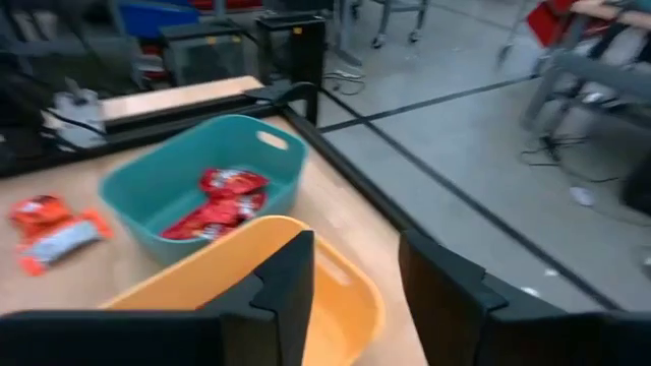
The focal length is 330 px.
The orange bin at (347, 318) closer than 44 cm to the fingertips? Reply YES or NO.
YES.
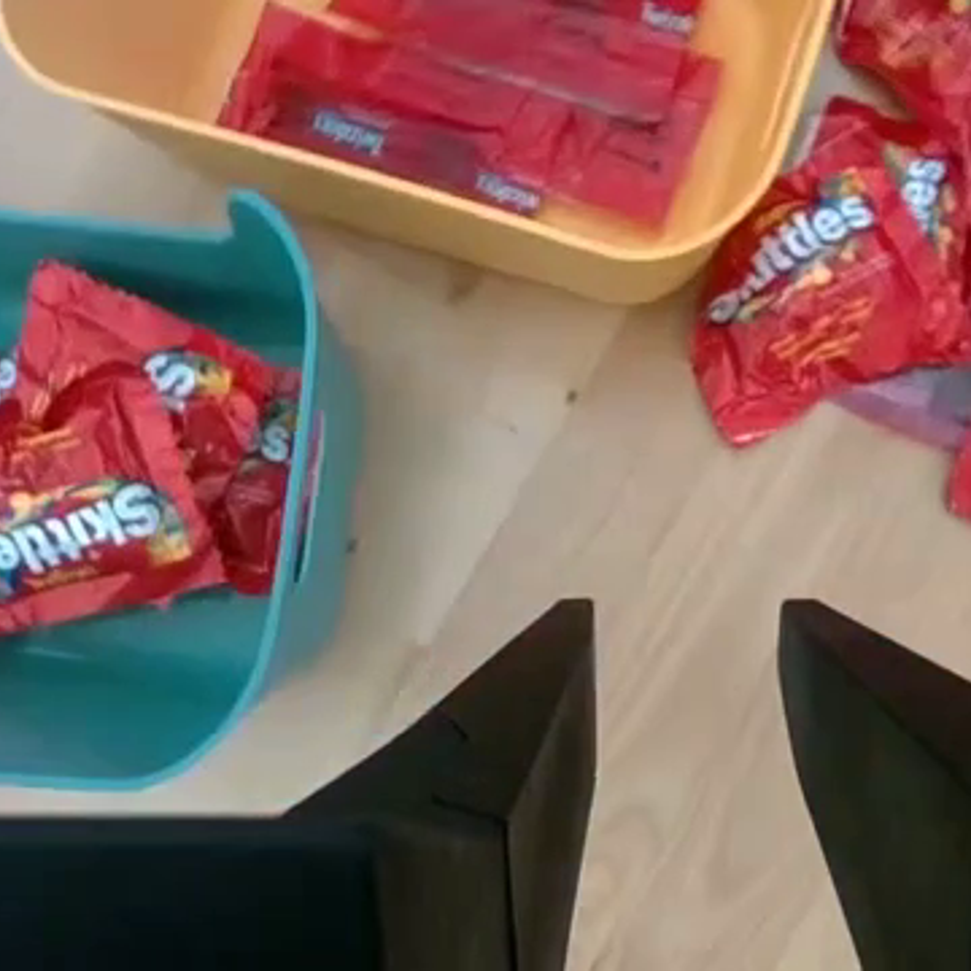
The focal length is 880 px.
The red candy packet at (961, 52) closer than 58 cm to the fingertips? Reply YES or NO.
YES.
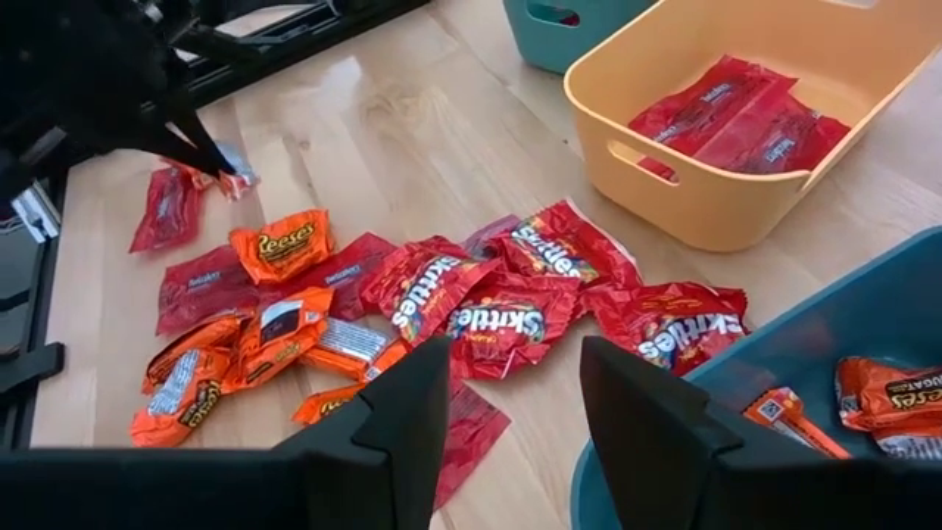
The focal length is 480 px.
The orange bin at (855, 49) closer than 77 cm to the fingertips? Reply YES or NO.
YES.
